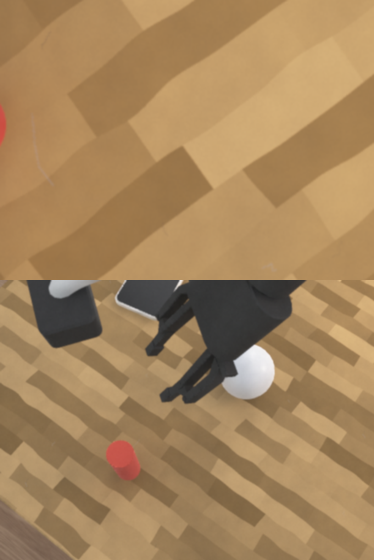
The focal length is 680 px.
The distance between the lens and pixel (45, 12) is 0.25 m.
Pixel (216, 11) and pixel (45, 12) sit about 0.06 m from each other.
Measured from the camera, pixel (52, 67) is 0.25 m away.
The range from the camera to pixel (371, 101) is 0.26 m.
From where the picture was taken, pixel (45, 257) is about 0.25 m away.
